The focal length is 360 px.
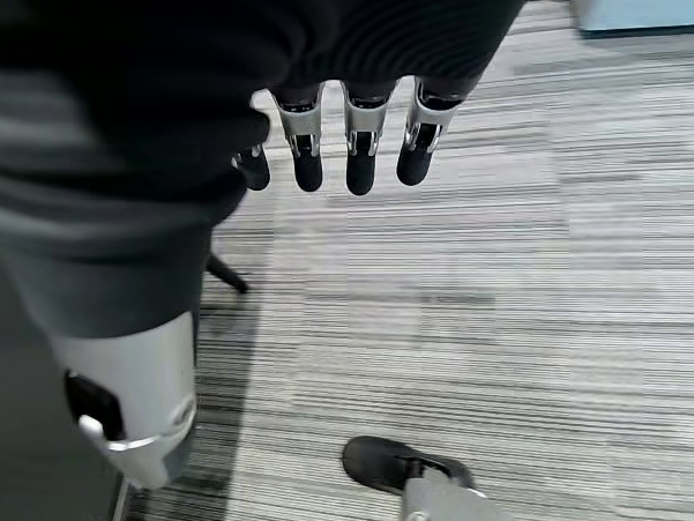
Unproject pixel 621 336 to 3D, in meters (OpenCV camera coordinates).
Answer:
(0.429, 0.120, 0.588)

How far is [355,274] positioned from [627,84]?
2.129 feet

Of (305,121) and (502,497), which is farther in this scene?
(502,497)

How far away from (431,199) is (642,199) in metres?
0.354

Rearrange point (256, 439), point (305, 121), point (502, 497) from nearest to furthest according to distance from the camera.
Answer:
1. point (305, 121)
2. point (502, 497)
3. point (256, 439)

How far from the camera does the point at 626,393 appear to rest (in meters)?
0.560

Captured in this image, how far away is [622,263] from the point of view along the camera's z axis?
62.7 cm

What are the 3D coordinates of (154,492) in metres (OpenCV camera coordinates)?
(-0.335, 0.403, 0.607)

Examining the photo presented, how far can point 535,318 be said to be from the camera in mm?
618

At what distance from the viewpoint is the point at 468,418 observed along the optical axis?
1.900ft

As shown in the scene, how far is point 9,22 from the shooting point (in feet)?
0.132

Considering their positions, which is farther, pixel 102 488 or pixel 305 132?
pixel 102 488

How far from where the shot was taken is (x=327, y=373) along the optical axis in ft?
2.091

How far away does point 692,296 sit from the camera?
23.34 inches

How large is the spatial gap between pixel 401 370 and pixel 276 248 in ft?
1.126

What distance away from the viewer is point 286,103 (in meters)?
0.132

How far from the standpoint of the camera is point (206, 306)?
0.727 m

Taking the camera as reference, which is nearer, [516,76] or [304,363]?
[304,363]

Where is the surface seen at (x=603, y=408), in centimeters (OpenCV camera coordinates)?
(38.2, 22.1, 55.7)

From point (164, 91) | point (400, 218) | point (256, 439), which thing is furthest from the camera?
point (400, 218)

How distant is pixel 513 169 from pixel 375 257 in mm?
311

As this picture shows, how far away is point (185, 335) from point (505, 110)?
2.761ft

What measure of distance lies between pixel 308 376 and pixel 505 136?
60.0 cm
